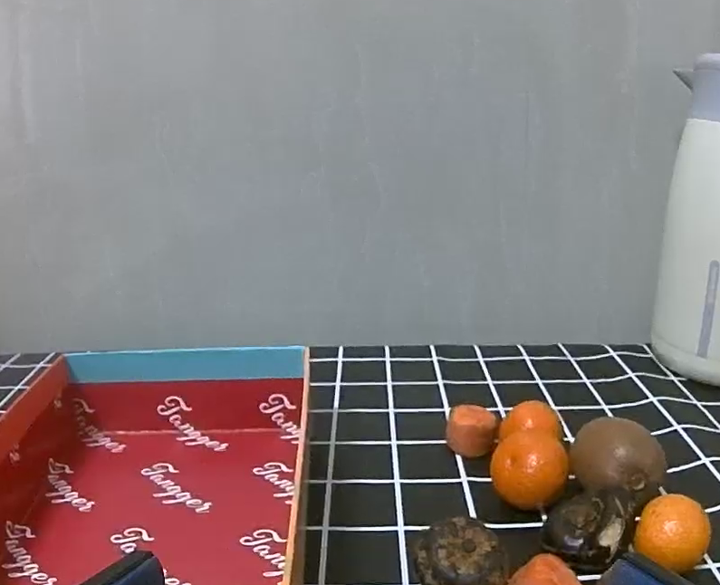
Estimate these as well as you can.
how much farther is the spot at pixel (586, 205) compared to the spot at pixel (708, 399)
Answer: The gap is 12.0 cm.
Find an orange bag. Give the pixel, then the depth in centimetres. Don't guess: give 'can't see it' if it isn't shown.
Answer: can't see it
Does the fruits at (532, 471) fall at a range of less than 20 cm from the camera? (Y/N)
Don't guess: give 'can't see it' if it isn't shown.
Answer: N
